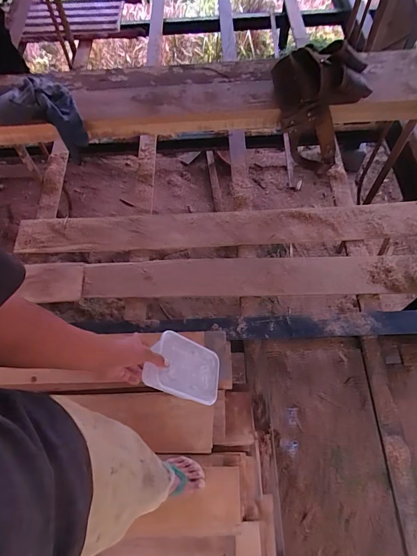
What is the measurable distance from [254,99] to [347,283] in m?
0.861

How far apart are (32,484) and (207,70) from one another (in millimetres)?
1360

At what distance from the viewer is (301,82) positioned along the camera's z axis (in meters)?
1.093

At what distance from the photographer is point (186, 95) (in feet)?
3.904

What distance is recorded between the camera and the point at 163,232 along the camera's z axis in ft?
5.684

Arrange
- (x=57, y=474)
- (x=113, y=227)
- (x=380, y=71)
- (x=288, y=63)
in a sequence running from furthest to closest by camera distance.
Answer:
(x=113, y=227) → (x=380, y=71) → (x=288, y=63) → (x=57, y=474)

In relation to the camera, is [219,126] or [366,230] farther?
[366,230]

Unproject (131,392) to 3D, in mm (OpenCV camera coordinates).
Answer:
(-302, 447, 1359)

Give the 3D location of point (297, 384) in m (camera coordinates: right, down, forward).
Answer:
(0.600, 0.717, 2.337)

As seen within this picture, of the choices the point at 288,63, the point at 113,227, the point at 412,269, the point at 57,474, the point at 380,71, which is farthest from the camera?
the point at 113,227

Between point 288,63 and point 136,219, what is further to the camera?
point 136,219

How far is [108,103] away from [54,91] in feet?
0.563

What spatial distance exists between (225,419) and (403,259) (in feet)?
3.504

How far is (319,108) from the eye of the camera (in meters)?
1.093

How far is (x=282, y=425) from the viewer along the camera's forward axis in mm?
2234

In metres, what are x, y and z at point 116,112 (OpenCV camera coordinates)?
(-0.325, -0.581, 1.221)

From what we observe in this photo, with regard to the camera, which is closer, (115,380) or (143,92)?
(143,92)

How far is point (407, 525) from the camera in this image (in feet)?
4.084

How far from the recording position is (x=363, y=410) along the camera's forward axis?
220.4 cm

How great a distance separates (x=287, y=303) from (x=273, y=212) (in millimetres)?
1059

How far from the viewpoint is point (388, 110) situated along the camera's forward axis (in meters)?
1.170

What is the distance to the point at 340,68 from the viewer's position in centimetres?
106.1

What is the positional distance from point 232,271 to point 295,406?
1.187 meters
